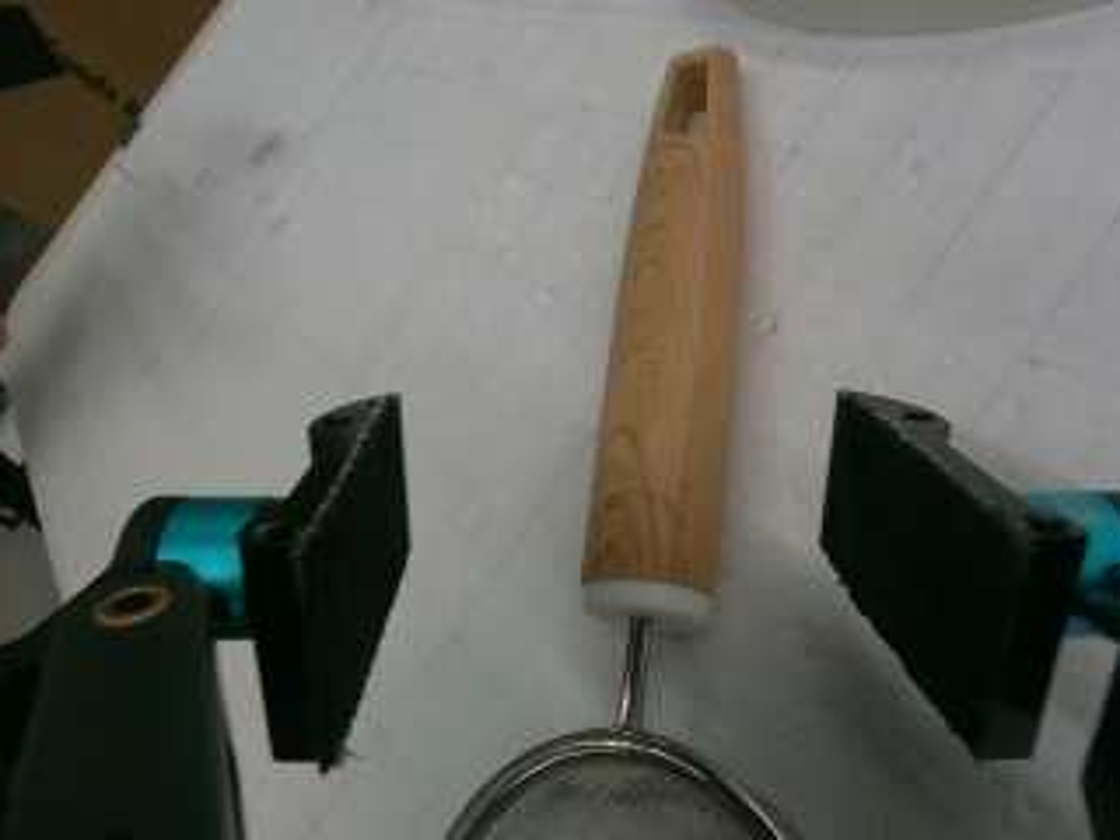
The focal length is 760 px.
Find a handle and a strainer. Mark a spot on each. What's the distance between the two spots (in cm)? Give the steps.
Handle: at (670, 376), depth ≈ 12.7 cm
Strainer: at (607, 782), depth ≈ 11.9 cm
Difference in the image plane ≈ 6.5 cm
Depth difference = 12.7 - 11.9 = 0.8 cm
Total distance = sqrt(difference in the image plane^2 + depth difference^2) = sqrt(6.5^2 + 0.8^2) = 6.5 cm
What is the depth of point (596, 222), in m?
0.176
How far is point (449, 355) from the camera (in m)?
0.187
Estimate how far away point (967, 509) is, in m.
0.069
